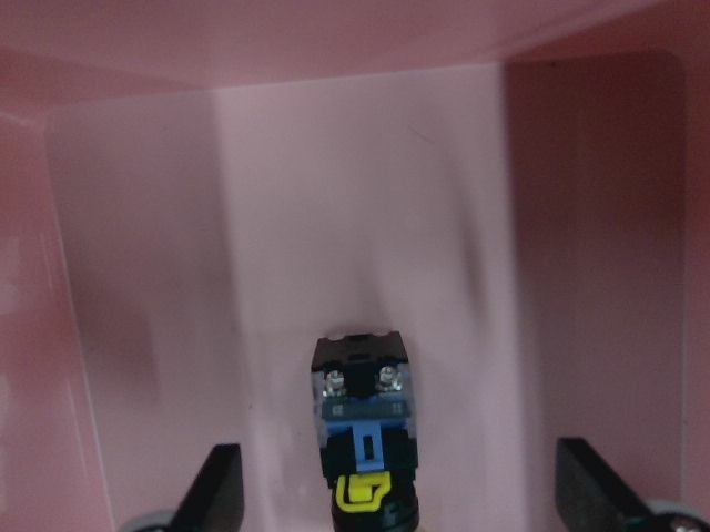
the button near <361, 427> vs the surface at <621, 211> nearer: the button near <361, 427>
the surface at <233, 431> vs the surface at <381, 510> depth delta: 0.03 m
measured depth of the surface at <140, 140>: 0.17 m
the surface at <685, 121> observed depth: 0.18 m
